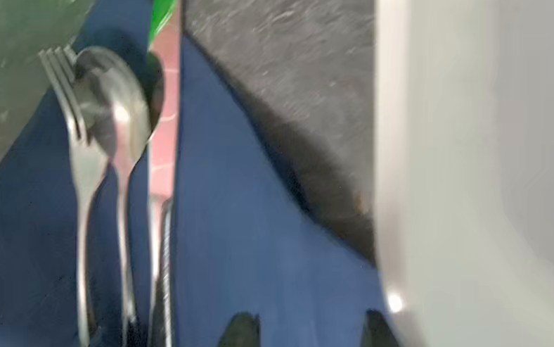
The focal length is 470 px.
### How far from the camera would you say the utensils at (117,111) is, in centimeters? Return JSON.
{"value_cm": 19.2}

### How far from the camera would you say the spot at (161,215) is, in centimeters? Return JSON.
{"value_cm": 19.6}

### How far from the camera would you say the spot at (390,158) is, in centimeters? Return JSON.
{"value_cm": 8.5}

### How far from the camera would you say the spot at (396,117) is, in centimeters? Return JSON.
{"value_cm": 8.3}

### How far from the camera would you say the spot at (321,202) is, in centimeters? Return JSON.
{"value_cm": 16.6}

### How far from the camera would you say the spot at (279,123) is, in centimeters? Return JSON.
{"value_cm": 16.8}

